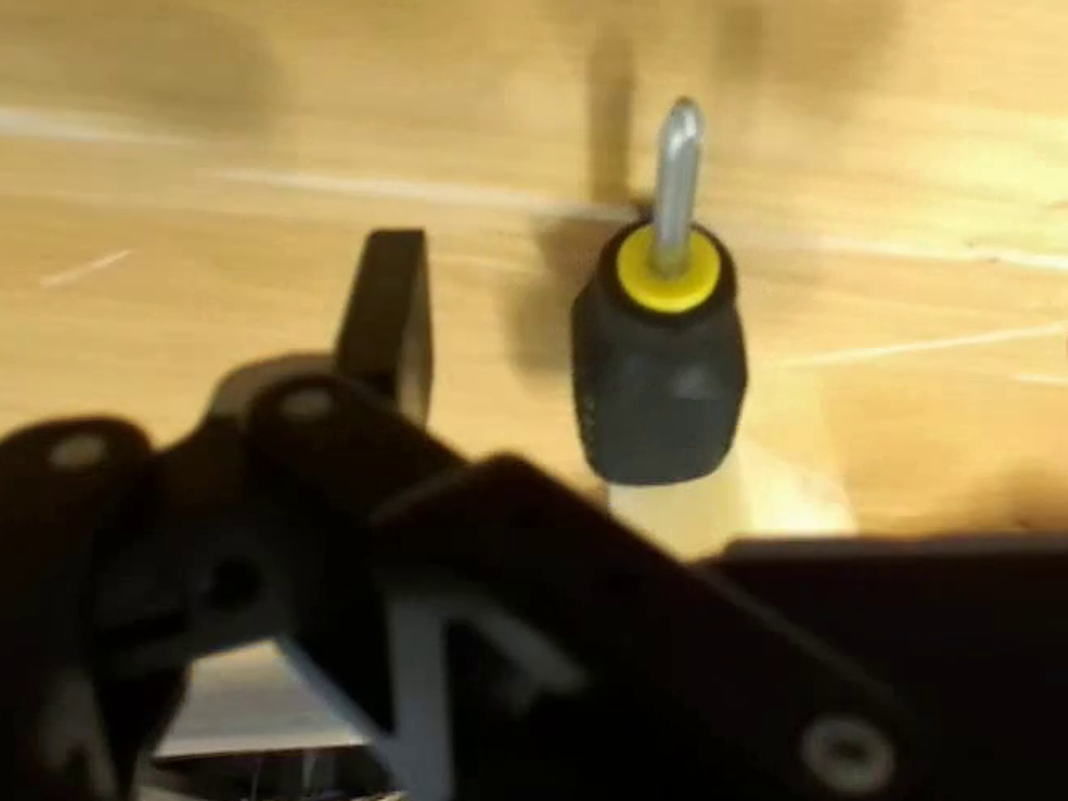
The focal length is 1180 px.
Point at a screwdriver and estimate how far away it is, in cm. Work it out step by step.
Location: (656, 307)
Opposite edges: (573, 304), (735, 283)
Apparent span = √((735 − 573)² + (304 − 283)²) = 163 px
True span ≈ 2.8 cm
Distance from the camera = focal length × true span ÷ apparent span = 1180 × 2.8 ÷ 163 = 20.3 cm
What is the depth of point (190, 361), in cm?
22.6
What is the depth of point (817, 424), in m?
0.271
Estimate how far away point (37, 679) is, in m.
0.079
